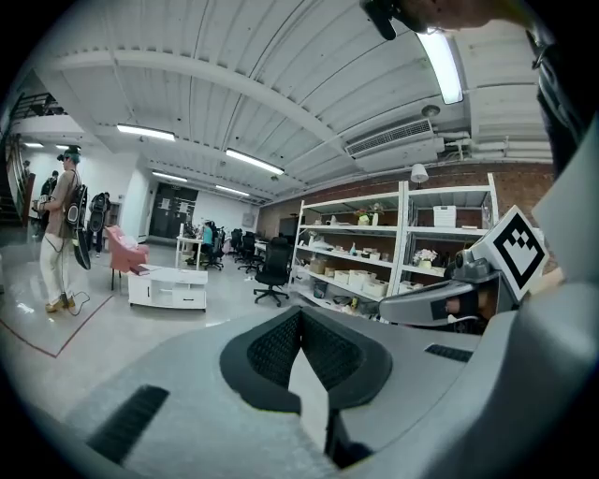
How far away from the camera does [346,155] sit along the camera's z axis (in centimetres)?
222.8

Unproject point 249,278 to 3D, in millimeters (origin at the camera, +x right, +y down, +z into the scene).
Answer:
(-1273, 1075, 3409)

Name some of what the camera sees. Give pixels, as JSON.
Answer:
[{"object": "white low table", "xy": [168, 286]}, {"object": "person", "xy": [61, 230]}]

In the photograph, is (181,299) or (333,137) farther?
(333,137)

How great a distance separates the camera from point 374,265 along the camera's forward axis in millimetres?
2244

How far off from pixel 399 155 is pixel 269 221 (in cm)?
496.6

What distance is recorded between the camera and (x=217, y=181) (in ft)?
14.94

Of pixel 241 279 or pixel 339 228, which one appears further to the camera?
pixel 241 279

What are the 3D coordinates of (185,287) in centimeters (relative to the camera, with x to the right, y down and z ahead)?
(-142.8, 64.9, 143.8)

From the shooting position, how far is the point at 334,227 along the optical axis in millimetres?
2247

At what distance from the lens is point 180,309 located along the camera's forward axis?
1404 mm

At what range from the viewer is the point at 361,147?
6.100ft

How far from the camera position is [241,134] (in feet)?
7.33

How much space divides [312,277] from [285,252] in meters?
0.71

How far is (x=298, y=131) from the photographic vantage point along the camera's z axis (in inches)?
82.06

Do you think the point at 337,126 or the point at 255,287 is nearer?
the point at 337,126

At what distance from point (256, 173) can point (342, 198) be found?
2689 mm

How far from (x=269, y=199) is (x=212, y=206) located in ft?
7.77
